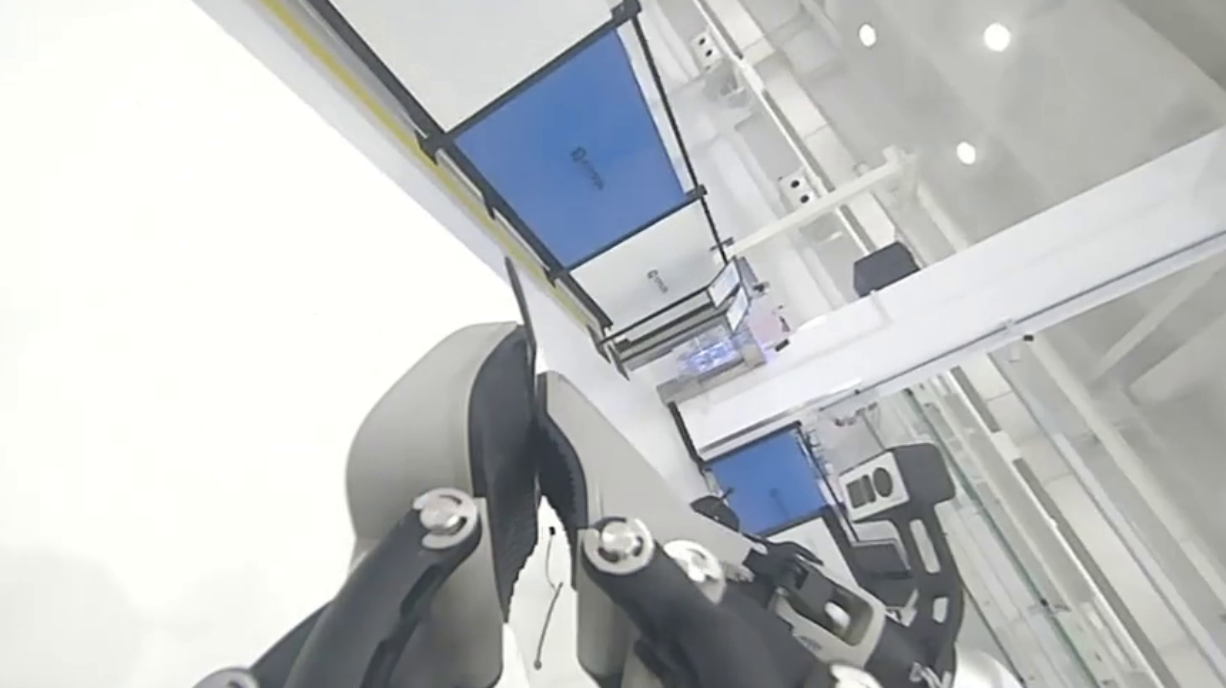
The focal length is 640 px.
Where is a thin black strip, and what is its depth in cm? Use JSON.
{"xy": [627, 10], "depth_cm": 231.0}
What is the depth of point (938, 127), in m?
4.482
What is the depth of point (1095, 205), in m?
2.950
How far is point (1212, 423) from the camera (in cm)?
352.2
